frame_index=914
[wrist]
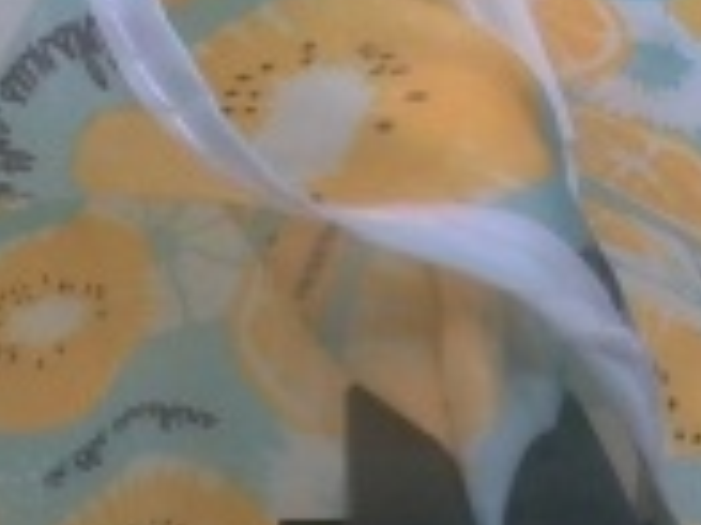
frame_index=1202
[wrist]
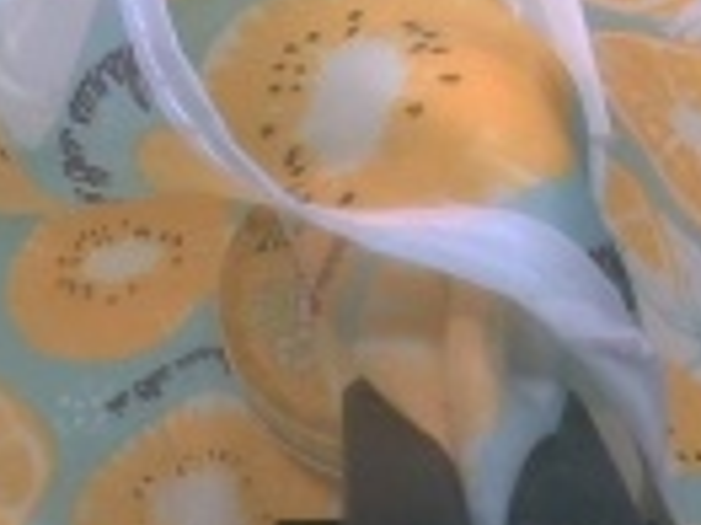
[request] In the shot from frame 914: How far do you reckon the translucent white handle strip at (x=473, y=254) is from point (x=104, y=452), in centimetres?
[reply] Around 7.4 cm.
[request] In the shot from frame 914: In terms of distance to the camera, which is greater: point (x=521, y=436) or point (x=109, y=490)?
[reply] It's point (x=109, y=490).
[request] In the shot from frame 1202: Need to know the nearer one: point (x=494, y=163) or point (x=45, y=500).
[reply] It's point (x=494, y=163).
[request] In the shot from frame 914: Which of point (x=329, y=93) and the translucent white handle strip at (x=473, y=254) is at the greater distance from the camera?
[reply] It's point (x=329, y=93).
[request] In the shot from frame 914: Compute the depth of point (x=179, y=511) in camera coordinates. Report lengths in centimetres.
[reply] Looks like 14.4 cm.
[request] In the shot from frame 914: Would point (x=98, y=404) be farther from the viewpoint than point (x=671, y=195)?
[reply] no
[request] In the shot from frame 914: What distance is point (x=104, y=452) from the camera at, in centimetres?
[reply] About 15.3 cm from the camera.
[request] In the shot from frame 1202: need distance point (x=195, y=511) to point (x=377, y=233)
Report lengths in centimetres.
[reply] Straight line: 7.4 cm.
